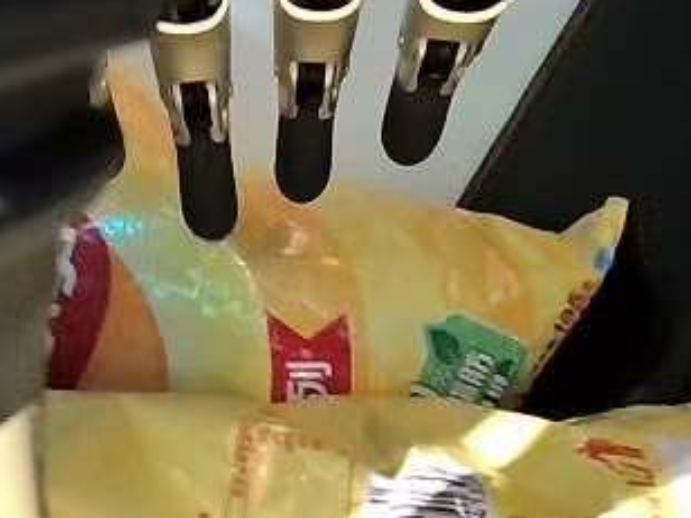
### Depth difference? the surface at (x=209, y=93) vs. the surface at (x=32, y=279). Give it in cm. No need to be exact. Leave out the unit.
10

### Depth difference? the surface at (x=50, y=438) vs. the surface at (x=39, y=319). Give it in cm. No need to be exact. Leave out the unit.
9

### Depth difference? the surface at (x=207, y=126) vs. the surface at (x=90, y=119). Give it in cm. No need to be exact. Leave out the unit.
11

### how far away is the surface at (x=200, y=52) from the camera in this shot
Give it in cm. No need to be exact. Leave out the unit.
15

